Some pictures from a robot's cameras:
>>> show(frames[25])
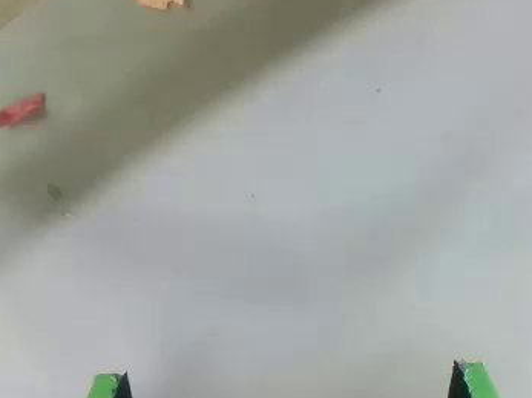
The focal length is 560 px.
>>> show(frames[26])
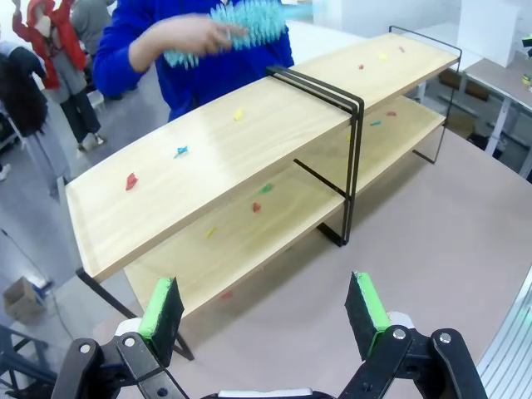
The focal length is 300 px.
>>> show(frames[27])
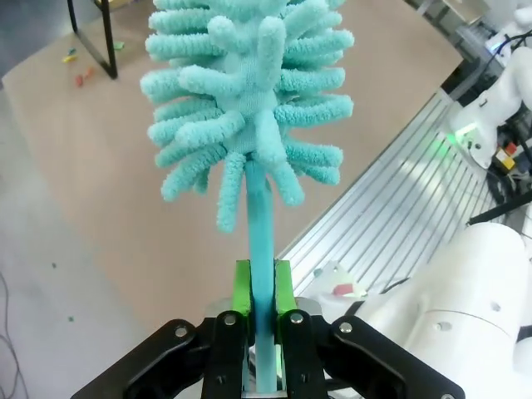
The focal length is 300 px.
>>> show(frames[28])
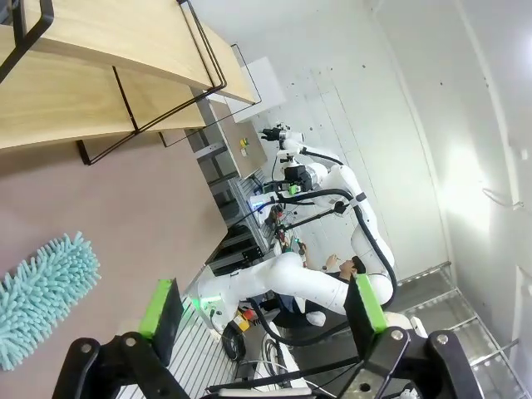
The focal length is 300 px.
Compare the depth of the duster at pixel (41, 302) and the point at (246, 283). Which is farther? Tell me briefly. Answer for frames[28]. The point at (246, 283) lies farther out.
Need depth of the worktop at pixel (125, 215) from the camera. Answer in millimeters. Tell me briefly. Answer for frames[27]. 381 mm.
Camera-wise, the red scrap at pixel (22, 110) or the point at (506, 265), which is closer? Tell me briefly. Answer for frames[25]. The nearer one is the point at (506, 265).
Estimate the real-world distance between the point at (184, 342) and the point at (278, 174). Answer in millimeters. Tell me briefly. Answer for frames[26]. That's roughly 388 mm.
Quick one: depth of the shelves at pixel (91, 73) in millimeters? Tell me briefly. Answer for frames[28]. 443 mm from the camera.
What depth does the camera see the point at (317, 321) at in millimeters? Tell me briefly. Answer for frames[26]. Its depth is about 550 mm.
